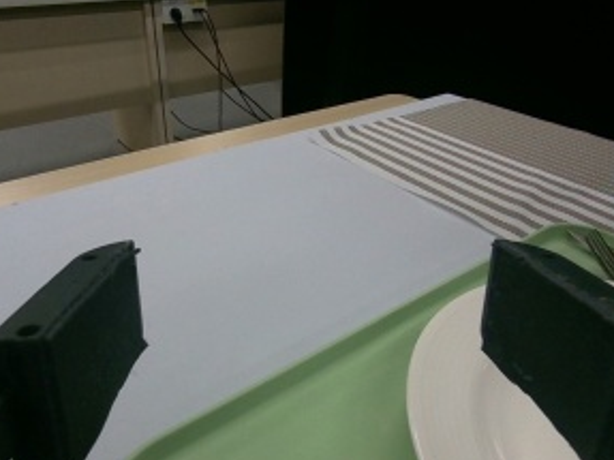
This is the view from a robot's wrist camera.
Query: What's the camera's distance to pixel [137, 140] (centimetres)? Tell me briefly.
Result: Relative to the camera, pixel [137, 140] sits at a depth of 187.9 cm.
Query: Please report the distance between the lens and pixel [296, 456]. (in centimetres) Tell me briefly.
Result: The z-distance from the camera to pixel [296, 456] is 20.9 cm.
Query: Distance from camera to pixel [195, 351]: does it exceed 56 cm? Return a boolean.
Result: False
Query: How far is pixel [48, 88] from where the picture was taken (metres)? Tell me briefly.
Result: In this image, the depth of pixel [48, 88] is roughly 1.507 m.
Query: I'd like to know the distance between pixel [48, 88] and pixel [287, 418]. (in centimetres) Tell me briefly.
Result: The 3D distance between pixel [48, 88] and pixel [287, 418] comes to 164.7 cm.
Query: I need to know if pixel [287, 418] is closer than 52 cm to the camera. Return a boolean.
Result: True
